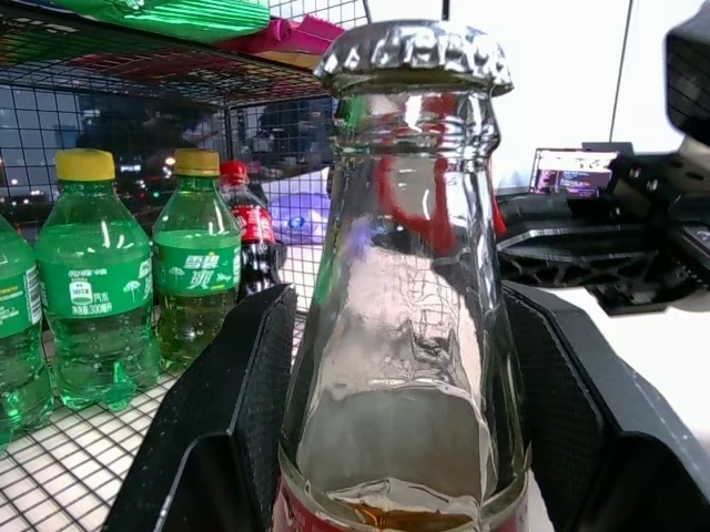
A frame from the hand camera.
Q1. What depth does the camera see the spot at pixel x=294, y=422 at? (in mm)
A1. 79 mm

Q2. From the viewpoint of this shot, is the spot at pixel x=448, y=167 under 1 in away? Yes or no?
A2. no

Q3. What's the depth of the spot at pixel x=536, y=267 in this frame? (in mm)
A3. 143 mm

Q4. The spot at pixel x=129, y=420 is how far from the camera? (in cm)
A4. 27.3 cm

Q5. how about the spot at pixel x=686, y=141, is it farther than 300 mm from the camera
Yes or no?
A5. no

